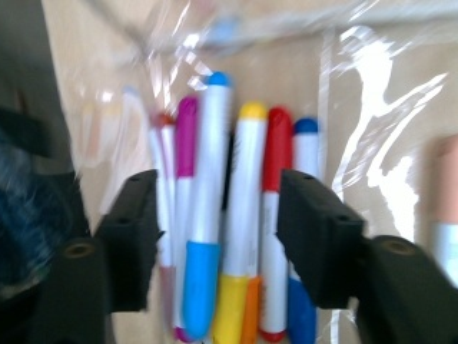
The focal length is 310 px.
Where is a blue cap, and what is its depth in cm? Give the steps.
Location: (203, 252)
Edges: (183, 290), (214, 293)
Span in pixels = sqrt((214 - 183)^2 + (293 - 290)^2) = 31 px
True span: about 1.6 cm
Depth = focal length * true span / span in pixels = 310 * 1.6 / 31 = 16.0 cm
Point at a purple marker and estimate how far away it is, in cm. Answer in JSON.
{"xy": [188, 103], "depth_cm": 17.2}
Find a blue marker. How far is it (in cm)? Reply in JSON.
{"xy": [302, 317], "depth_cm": 17.2}
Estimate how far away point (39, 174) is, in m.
0.265
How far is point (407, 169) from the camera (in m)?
0.176
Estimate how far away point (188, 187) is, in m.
0.172
